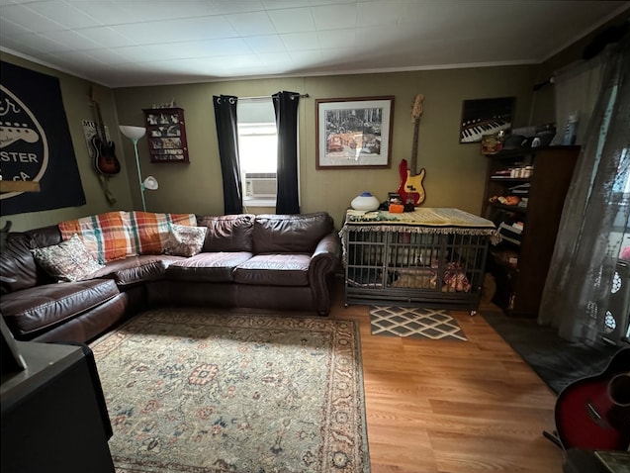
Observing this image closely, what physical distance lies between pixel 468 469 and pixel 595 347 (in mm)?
1523

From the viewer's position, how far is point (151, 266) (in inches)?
96.2

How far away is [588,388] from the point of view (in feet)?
3.83

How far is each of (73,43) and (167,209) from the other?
1795 mm

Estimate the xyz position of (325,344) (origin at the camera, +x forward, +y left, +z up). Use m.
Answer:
(2.00, -0.08, -0.83)

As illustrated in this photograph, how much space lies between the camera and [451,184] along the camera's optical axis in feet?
9.56

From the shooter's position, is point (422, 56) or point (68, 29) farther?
point (422, 56)

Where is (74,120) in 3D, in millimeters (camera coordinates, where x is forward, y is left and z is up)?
(2810, 2588, 1248)

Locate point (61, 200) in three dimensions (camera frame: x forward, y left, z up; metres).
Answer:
(2.70, 2.62, 0.37)

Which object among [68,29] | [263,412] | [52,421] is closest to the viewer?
[52,421]

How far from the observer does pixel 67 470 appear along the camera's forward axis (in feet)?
2.09

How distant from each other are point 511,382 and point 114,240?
3588mm

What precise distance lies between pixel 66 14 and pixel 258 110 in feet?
5.41

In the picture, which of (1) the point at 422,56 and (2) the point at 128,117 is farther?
(2) the point at 128,117

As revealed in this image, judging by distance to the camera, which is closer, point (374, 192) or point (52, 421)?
point (52, 421)

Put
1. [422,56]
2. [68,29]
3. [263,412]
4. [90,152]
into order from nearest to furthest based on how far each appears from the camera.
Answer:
[263,412] < [68,29] < [422,56] < [90,152]

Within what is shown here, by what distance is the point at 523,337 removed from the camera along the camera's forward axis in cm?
205

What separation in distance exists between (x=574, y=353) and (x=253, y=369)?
2.27 m

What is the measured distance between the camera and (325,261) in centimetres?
227

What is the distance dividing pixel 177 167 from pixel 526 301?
159 inches

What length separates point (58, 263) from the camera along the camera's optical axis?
7.06 feet

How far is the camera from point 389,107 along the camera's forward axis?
111 inches

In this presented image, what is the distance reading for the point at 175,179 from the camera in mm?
3341
